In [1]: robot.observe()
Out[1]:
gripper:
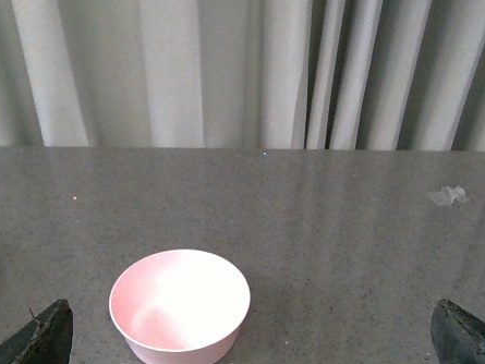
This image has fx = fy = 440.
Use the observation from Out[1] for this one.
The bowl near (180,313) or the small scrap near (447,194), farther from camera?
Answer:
the small scrap
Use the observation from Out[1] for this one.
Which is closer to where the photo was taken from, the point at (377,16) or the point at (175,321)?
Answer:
the point at (175,321)
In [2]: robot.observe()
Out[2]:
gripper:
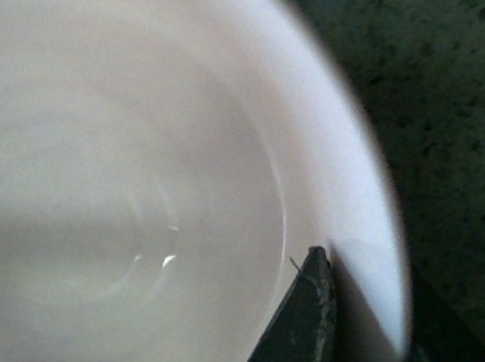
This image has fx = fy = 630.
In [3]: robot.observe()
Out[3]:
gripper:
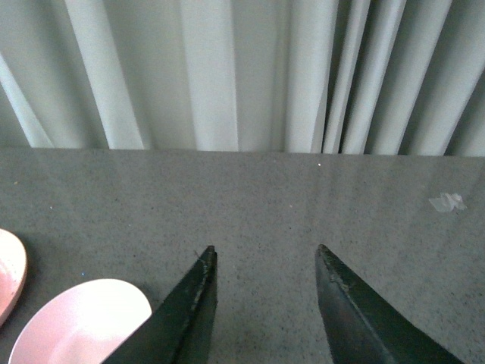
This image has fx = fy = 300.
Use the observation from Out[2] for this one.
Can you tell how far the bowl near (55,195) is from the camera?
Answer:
approx. 12.6 centimetres
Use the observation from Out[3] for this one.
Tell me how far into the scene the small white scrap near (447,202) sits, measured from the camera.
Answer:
approx. 47.8 centimetres
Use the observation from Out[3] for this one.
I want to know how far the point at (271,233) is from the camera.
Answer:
approx. 42.3 centimetres
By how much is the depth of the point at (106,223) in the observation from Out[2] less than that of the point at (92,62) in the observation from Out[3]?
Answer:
38.4 centimetres
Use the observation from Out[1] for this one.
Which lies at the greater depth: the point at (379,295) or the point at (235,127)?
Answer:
the point at (235,127)
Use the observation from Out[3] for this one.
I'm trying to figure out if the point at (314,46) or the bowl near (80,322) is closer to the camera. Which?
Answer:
the bowl near (80,322)
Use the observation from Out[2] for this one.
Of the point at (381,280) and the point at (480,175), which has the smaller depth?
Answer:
the point at (381,280)
